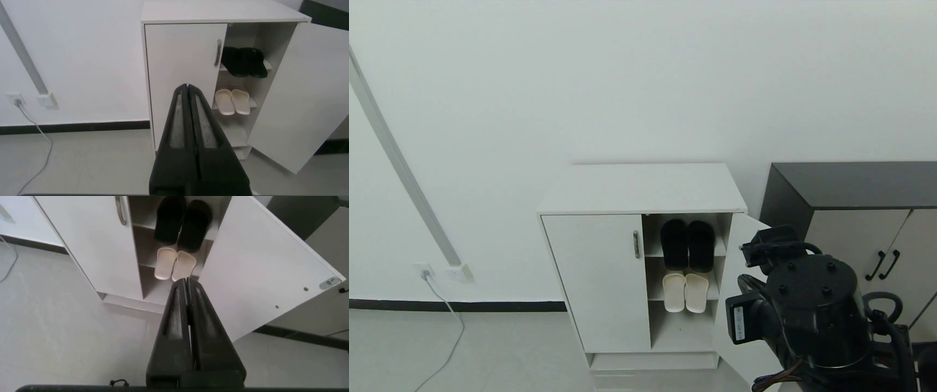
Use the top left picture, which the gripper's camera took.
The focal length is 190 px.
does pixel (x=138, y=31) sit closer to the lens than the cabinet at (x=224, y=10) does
No.
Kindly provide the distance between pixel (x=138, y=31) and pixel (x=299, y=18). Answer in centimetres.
About 52.3 cm.
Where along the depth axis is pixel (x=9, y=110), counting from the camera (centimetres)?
About 93.3 cm.
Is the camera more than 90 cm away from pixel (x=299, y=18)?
No.
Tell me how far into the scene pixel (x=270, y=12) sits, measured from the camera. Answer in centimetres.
About 53.9 cm.
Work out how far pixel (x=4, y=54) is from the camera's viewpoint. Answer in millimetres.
About 752 mm.
